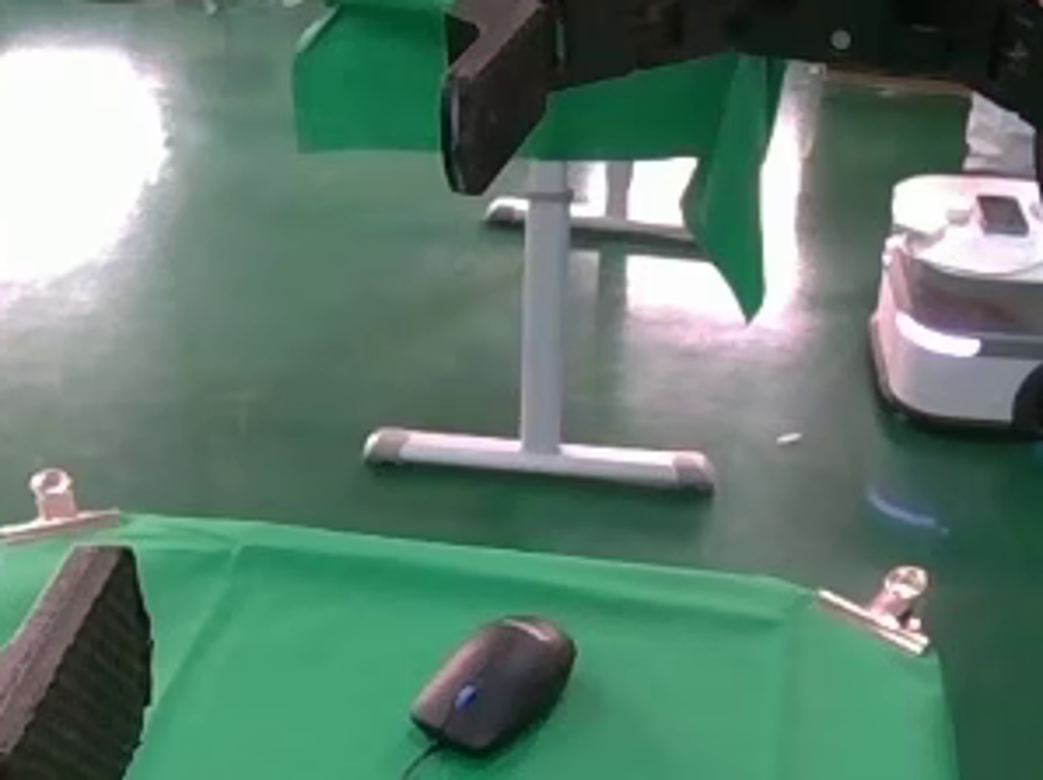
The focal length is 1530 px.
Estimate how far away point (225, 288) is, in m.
3.086
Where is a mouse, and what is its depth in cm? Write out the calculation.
Position in the image: (495, 683)
Endpoints: (437, 746), (556, 628)
Span in pixels = sqrt((556 - 437)^2 + (746 - 628)^2) = 168 px
True span: about 9.7 cm
Distance from the camera = focal length * true span / span in pixels = 1530 * 9.7 / 168 = 88.3 cm
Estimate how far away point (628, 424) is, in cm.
266.6
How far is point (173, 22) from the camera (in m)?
4.553
